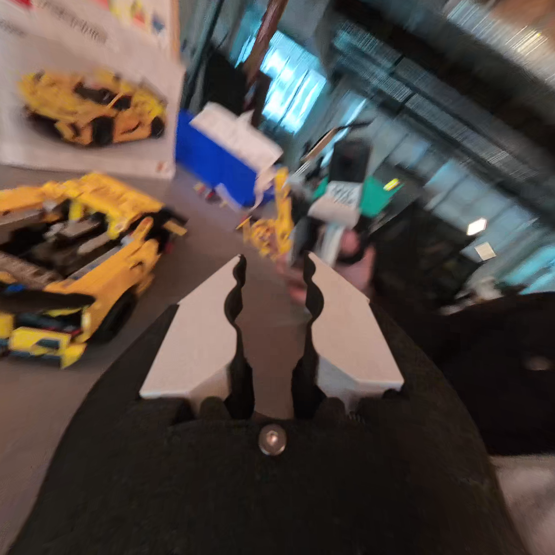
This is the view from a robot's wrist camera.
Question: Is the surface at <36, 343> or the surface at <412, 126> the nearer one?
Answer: The surface at <36, 343>.

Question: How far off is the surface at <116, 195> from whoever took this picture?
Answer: Roughly 215 mm.

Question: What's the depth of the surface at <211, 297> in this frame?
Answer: Roughly 96 mm.

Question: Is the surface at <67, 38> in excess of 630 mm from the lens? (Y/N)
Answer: N.

